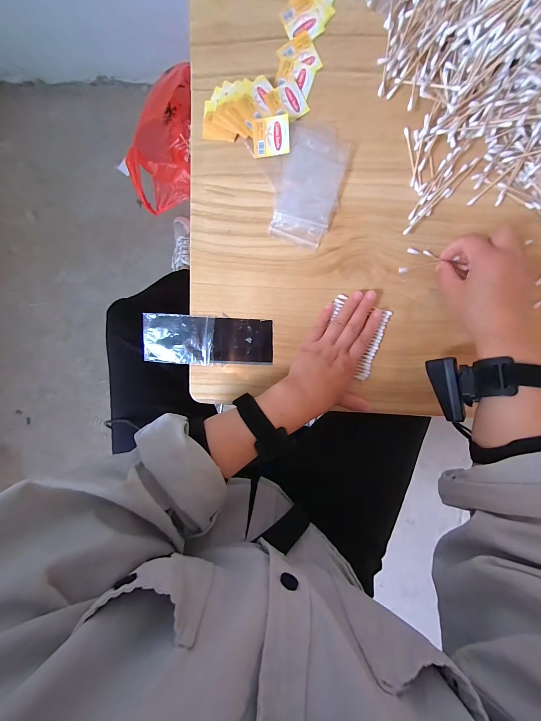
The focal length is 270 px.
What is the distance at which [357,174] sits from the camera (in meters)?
0.334

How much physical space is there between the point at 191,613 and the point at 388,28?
57.3cm

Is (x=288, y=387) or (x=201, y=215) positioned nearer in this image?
(x=288, y=387)

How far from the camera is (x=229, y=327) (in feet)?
1.198

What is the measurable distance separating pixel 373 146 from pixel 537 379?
0.310 metres

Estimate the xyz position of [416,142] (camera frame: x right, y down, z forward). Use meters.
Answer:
(0.171, -0.255, 0.320)

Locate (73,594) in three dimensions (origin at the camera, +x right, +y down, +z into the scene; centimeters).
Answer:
(-11.8, 14.0, 16.4)

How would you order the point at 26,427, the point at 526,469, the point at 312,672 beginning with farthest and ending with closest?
the point at 26,427 > the point at 526,469 > the point at 312,672

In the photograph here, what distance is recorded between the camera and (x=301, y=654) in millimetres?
153

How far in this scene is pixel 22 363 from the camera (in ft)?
3.190

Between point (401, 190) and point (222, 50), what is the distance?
0.268 meters

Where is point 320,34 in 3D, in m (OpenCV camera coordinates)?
(0.058, -0.377, 0.316)

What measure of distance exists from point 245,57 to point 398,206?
25.2 cm

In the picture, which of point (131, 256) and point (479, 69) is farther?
point (131, 256)

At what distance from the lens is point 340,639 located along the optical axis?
0.160 metres

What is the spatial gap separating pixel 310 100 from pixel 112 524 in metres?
0.476

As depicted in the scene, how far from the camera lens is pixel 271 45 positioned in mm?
320

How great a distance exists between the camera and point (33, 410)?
101.6cm

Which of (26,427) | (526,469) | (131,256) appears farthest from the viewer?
(26,427)

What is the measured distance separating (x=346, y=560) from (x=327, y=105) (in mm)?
555

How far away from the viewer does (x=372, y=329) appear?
0.340 m

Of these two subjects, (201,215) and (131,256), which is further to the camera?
(131,256)

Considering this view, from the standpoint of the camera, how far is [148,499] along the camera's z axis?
0.214 m
